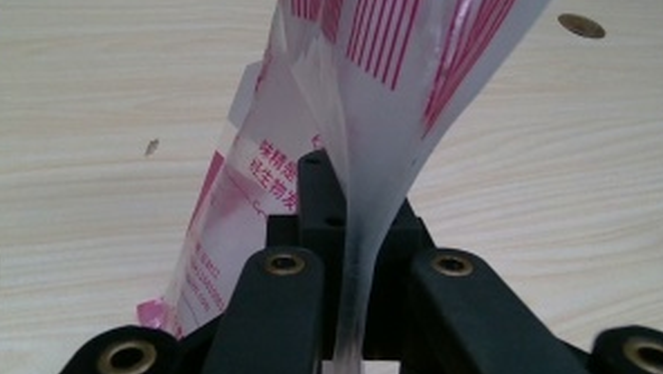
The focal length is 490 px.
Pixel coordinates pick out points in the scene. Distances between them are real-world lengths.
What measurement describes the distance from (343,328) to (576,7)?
0.584m

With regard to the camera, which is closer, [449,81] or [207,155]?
[449,81]

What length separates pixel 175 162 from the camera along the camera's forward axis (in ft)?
0.958

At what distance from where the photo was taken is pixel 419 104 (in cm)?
7.9

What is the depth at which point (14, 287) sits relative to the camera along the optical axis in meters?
0.222

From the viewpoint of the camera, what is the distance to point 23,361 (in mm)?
201

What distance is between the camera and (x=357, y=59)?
85mm

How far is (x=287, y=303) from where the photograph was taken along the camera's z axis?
67mm

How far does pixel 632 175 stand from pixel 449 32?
1.156 ft

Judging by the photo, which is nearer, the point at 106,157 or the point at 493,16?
the point at 493,16

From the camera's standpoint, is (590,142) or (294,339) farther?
(590,142)

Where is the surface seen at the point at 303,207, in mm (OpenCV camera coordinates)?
(-5, 4, 91)

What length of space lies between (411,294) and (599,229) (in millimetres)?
290

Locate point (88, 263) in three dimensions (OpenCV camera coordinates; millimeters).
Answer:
(-122, 38, 237)

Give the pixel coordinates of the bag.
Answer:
(370, 90)

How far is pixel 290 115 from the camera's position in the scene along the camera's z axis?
0.131 metres

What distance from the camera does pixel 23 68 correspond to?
1.061 feet
